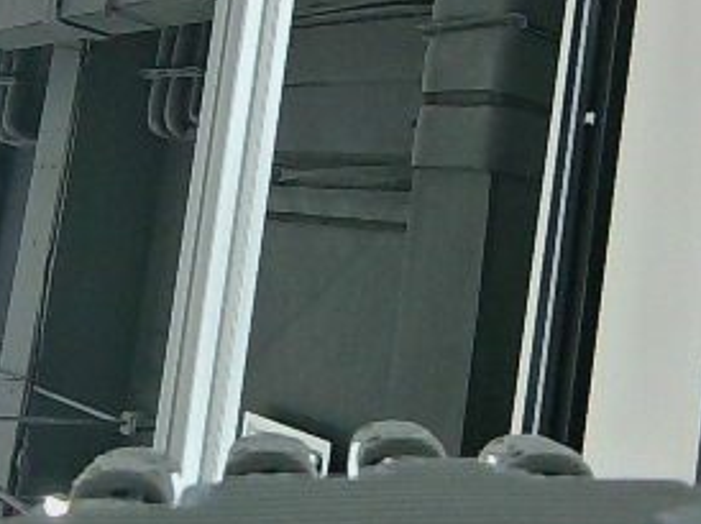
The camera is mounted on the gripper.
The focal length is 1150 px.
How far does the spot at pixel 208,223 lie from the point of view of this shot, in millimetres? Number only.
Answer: 1049
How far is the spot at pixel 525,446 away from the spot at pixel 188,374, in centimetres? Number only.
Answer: 85.0
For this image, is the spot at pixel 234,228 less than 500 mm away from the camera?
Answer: Nope.
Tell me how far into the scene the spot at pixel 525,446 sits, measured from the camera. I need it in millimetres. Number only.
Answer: 193
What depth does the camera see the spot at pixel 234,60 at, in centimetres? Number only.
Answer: 102.5
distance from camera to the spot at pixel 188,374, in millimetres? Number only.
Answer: 1023
